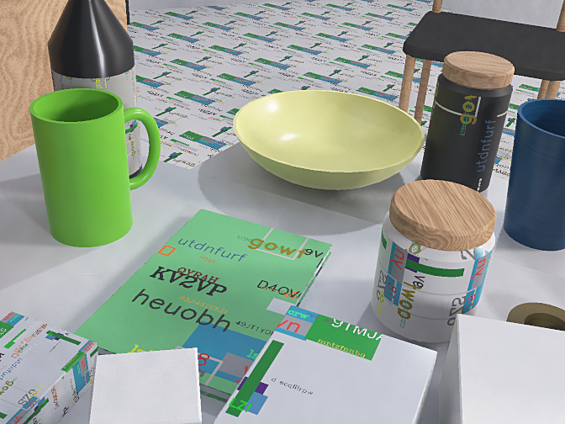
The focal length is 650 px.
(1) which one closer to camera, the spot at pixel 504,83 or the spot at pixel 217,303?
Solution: spot at pixel 217,303
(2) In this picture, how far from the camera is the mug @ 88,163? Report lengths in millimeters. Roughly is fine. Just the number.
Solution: 492
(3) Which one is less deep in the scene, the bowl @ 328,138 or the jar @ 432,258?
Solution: jar
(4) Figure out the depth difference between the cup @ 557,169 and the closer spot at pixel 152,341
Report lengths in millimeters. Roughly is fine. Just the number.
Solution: 80
